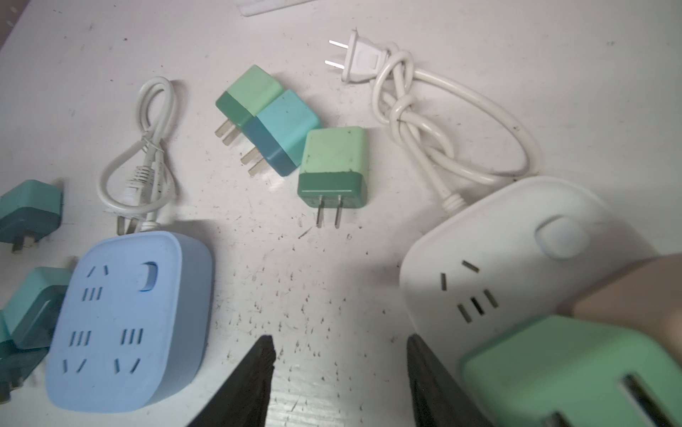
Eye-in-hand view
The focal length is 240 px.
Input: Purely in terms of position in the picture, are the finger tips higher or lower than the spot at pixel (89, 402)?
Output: In the picture, the finger tips appear higher than the spot at pixel (89, 402).
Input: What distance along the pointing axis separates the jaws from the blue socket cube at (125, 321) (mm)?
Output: Roughly 42 mm.
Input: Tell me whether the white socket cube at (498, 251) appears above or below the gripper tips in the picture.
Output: The white socket cube at (498, 251) appears above the gripper tips in the picture.
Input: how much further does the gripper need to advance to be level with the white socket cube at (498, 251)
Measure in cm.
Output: The white socket cube at (498, 251): 2.6 cm.
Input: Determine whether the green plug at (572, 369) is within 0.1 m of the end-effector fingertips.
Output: yes
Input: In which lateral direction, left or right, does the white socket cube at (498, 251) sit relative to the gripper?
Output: Hmm, right.
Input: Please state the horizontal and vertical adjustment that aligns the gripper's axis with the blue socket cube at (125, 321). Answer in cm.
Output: Aligning the claw with the blue socket cube at (125, 321) in gripper coordinates takes 13.1 cm left and 3.6 cm down.
